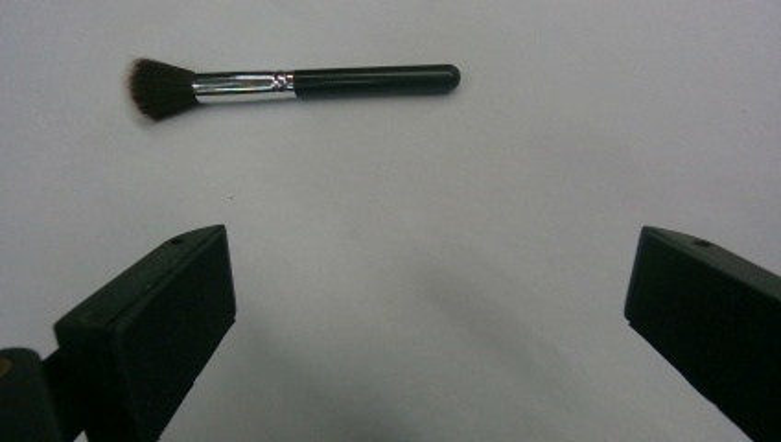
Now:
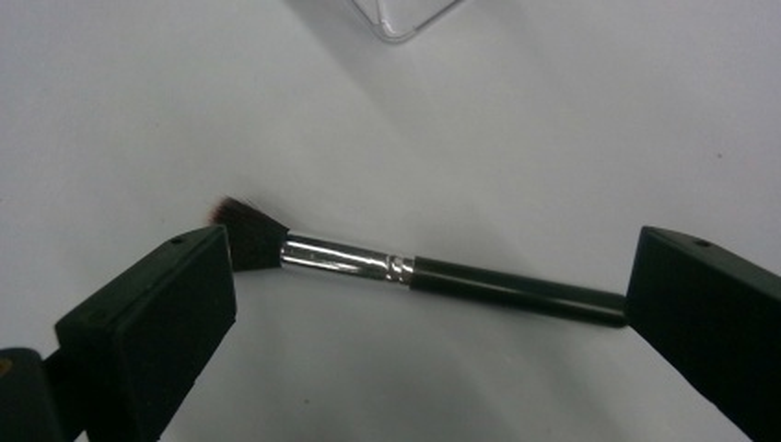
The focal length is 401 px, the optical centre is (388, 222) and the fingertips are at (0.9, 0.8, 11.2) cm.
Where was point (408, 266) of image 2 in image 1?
[290, 74]
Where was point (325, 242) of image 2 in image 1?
[224, 72]
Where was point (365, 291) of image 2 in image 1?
[263, 105]
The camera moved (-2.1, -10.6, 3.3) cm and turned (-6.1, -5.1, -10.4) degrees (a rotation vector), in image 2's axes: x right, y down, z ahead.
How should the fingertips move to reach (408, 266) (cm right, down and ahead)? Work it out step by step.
Same point in image 1: (290, 74)
Lens distortion: small
Corrected for the turn = (290, 74) rotated by (6.1, 5.1, 10.4) degrees = (356, 13)
Parallax in y = 13 - 266 = -253 px
Pixels from centre = 13 - 222 = -209 px
Depth = (focal length × move down - pixels from centre × move ahead) / parallax = (401 × (-10.6) - (-209) × 3.3) / (-253) = (-4250.6 - (-689.7)) / (-253) = -3560.9 / (-253) = 14.1 cm
Right of the camera = (x - centre x) × depth / focal length = (408 - 388) × 14.1 / 401 = 0.7 cm
Down from the camera = (y - centre y) × depth / focal length = (266 - 222) × 14.1 / 401 = 1.5 cm
From the fingertips = (right, down, depth) - fingertips = (0.7, 1.5, 14.1) - (0.9, 0.8, 11.2) = (-0.2, 0.7, 2.9) cm
Between the fingers? no
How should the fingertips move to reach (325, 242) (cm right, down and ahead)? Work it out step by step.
Same point in image 1: (224, 72)
Lens distortion: small
Corrected for the turn = (224, 72) rotated by (6.1, 5.1, 10.4) degrees = (291, 2)
Parallax in y = 2 - 242 = -240 px
Pixels from centre = 2 - 222 = -220 px
Depth = (focal length × move down - pixels from centre × move ahead) / parallax = (401 × (-10.6) - (-220) × 3.3) / (-240) = (-4250.6 - (-726)) / (-240) = -3524.6 / (-240) = 14.7 cm
Right of the camera = (x - centre x) × depth / focal length = (325 - 388) × 14.7 / 401 = -2.3 cm
Down from the camera = (y - centre y) × depth / focal length = (242 - 222) × 14.7 / 401 = 0.7 cm
From the fingertips = (right, down, depth) - fingertips = (-2.3, 0.7, 14.7) - (0.9, 0.8, 11.2) = (-3.2, -0.1, 3.5) cm
Between the fingers? no
